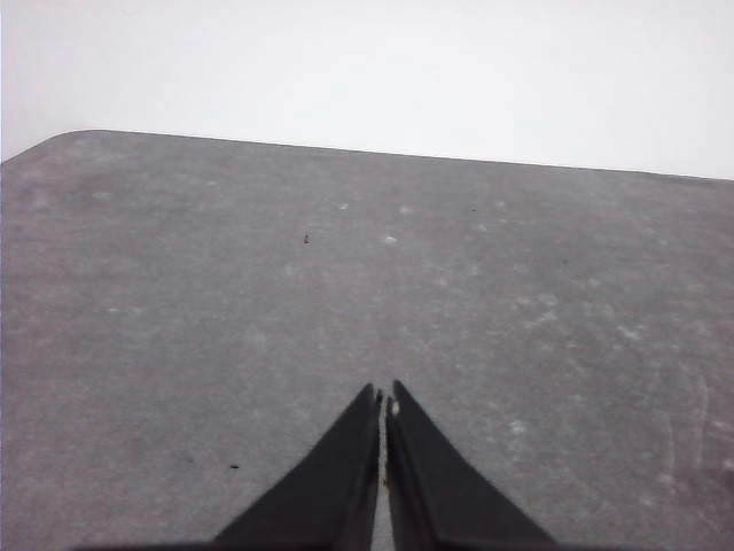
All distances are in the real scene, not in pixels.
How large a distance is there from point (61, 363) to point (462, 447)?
0.24 meters

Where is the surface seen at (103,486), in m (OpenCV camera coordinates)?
(-0.127, 0.097, 0.239)

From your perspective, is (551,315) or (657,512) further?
(551,315)

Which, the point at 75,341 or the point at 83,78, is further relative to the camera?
the point at 83,78

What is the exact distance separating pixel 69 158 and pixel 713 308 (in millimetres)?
670

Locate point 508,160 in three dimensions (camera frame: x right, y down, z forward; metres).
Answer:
(0.171, -0.155, 0.706)

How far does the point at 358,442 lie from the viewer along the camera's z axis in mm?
96

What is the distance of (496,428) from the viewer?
29.0cm

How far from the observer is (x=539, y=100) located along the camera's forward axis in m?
0.67

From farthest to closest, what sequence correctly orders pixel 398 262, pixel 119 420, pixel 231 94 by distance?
pixel 231 94, pixel 398 262, pixel 119 420

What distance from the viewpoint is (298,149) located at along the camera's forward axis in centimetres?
70.3

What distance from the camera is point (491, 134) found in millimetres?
689

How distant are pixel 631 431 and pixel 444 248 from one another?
231 mm

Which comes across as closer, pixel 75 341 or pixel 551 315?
pixel 75 341

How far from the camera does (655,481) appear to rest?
0.27m

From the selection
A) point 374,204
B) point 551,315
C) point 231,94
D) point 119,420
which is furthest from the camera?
point 231,94

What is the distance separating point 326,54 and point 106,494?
0.55m

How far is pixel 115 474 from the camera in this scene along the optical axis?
245mm

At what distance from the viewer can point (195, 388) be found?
29.8 cm

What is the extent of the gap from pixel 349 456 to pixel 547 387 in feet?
0.86

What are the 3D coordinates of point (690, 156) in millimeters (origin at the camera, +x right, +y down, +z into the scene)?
(414, -158, 702)

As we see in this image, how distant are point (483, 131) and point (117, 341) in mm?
521

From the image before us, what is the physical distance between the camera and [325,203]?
54.9 cm
